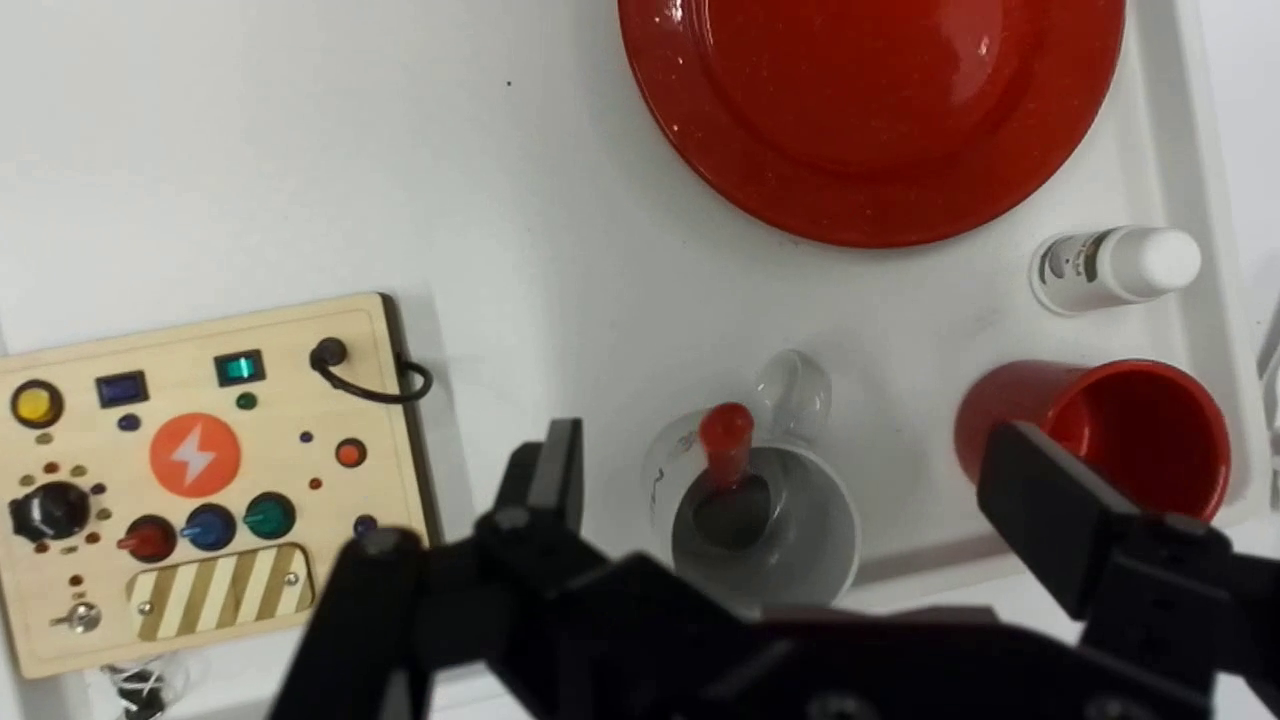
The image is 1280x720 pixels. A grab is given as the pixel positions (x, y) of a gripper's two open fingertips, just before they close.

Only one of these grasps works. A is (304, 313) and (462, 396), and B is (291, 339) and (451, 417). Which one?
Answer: B

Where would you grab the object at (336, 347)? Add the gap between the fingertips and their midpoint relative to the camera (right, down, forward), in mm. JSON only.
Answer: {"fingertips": [[354, 410], [379, 355]], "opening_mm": 27, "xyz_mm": [-124, 10, 333]}

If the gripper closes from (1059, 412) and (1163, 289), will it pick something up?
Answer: No

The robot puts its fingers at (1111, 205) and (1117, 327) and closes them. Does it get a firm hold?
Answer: Yes

